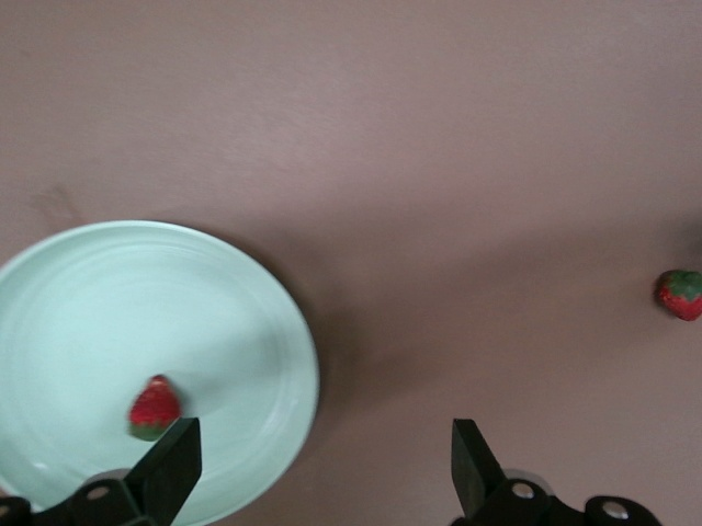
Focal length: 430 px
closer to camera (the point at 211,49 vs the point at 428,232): point at 211,49
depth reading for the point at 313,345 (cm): 26.2
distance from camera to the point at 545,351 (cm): 31.5
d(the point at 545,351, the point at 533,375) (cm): 2.0
